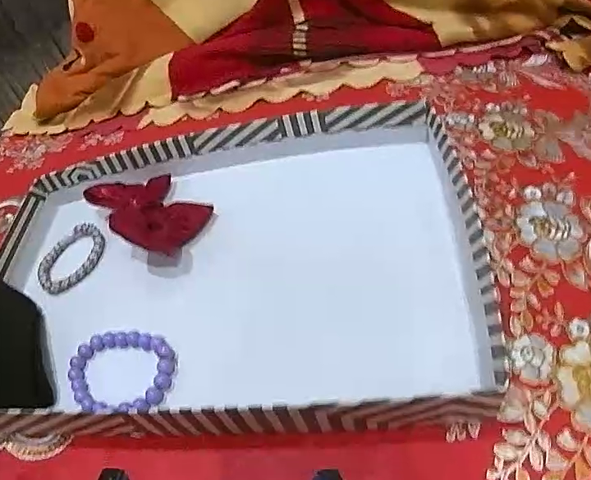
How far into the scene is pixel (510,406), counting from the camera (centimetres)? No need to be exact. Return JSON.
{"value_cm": 23}
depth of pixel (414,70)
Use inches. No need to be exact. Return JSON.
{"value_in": 18}
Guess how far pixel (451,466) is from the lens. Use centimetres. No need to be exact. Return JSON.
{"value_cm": 21}
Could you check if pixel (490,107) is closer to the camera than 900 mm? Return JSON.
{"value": true}
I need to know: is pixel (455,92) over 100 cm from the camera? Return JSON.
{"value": false}
